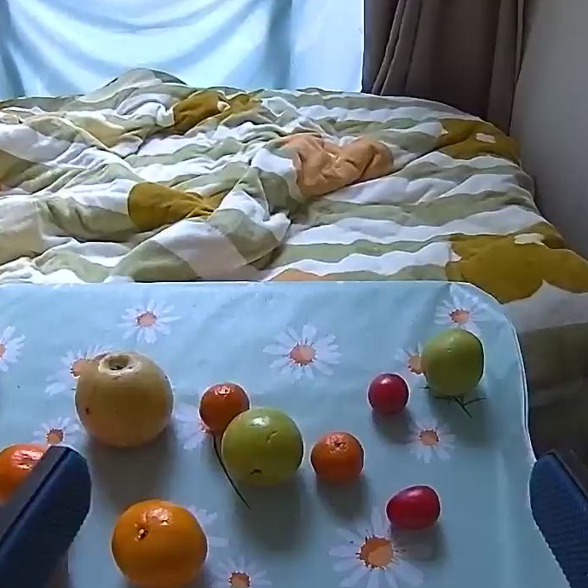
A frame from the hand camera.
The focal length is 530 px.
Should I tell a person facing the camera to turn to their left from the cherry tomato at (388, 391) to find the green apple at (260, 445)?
no
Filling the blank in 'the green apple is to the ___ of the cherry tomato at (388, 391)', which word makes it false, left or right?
right
